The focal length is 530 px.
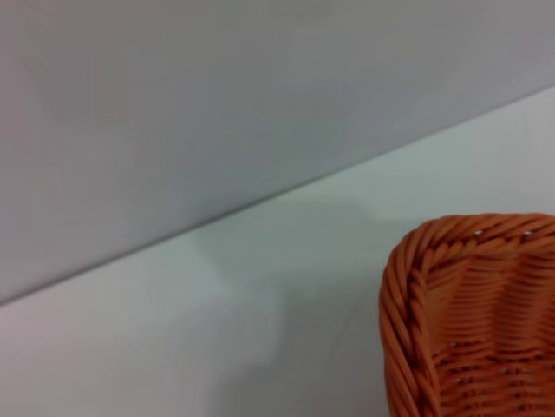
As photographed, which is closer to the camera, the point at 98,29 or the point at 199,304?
the point at 98,29

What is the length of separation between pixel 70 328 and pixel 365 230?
185mm

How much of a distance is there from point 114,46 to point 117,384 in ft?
0.624

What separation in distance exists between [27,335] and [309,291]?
0.168 meters

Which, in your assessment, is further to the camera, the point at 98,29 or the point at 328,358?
the point at 328,358

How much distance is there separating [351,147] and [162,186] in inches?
4.61

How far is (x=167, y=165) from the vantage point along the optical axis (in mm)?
272

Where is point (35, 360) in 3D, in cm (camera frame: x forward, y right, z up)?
(30.7, -13.6, -8.6)

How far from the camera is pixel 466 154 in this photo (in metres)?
0.339

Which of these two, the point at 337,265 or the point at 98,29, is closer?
the point at 98,29

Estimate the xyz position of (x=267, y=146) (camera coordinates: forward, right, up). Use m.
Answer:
(0.291, -0.002, 0.036)

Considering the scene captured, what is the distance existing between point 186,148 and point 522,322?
0.197 m

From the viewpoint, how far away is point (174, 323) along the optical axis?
1.019ft

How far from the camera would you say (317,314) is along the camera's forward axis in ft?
1.000

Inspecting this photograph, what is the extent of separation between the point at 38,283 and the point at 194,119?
0.161 metres

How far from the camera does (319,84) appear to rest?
0.851ft

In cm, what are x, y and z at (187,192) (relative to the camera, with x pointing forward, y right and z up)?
(30.1, -4.8, 1.0)

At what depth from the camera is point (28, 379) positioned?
0.993 feet

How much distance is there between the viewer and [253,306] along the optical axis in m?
0.311

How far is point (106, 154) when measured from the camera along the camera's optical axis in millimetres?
246

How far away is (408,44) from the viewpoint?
25.7 centimetres
